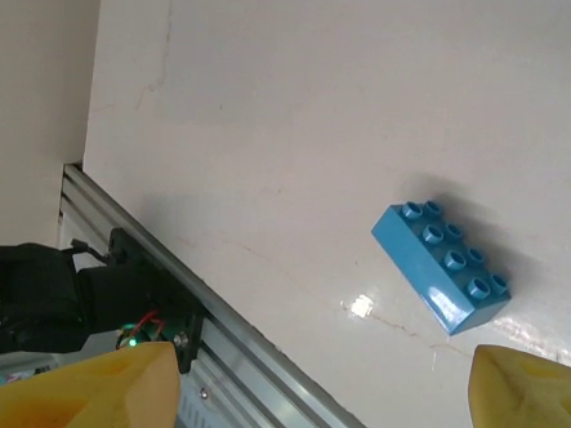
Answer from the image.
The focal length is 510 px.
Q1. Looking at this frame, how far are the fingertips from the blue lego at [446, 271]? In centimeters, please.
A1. 14.0

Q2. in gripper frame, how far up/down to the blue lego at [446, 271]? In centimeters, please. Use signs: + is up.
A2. -6.1

